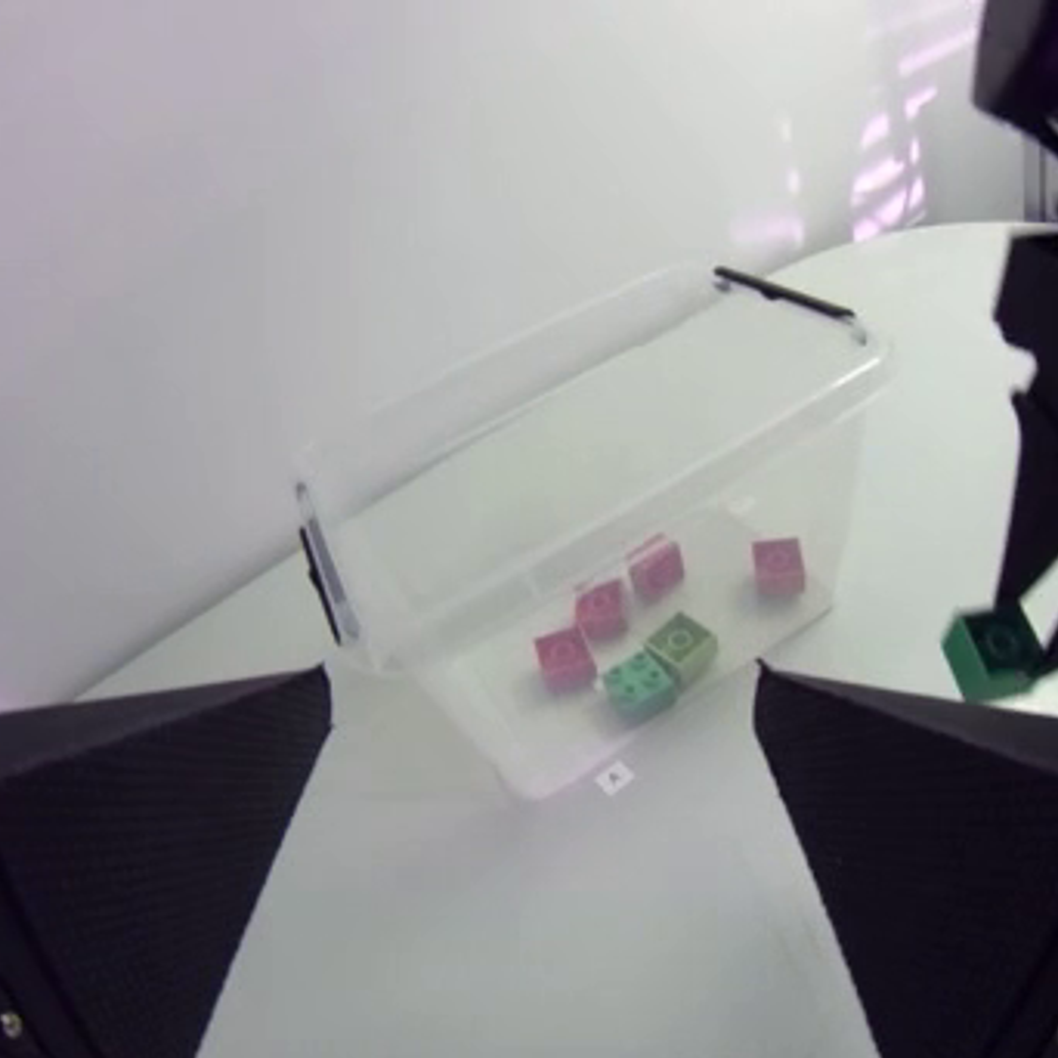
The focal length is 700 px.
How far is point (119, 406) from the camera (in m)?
0.49
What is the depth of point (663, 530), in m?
0.27
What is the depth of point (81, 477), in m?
0.49
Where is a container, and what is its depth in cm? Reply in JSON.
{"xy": [648, 428], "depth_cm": 46.9}
